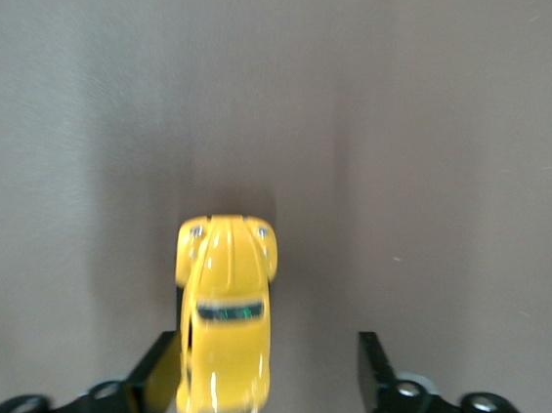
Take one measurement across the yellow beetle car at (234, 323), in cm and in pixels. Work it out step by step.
Real size ≈ 3.6 cm
Edge pixels: (181, 323), (270, 323)
Apparent size = 270 − 181 = 89 px
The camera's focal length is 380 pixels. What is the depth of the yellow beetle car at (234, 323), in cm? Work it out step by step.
Distance from the camera = focal length × real size / apparent size = 380 × 3.6 / 89 = 15.4 cm
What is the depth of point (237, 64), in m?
0.18
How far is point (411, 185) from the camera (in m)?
0.22
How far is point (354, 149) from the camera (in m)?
0.20
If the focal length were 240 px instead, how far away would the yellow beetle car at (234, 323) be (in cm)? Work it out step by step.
Distance from the camera = focal length × real size / apparent size = 240 × 3.6 / 89 = 9.7 cm
